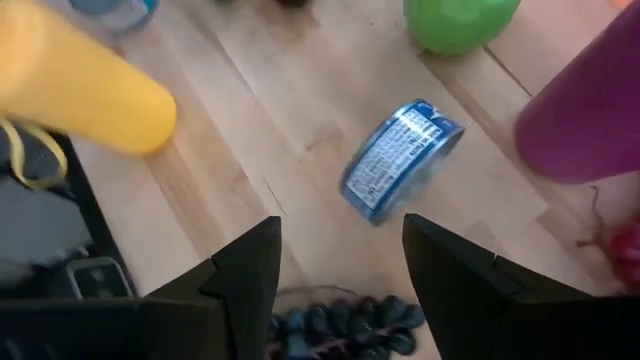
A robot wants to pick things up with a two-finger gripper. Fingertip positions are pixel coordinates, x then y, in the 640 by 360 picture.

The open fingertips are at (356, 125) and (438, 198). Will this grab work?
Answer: Yes

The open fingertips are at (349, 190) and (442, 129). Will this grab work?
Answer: No

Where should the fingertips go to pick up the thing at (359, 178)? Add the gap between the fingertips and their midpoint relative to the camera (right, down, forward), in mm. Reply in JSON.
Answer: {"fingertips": [[363, 133], [430, 190]], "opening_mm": 56, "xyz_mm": [49, -10, 207]}

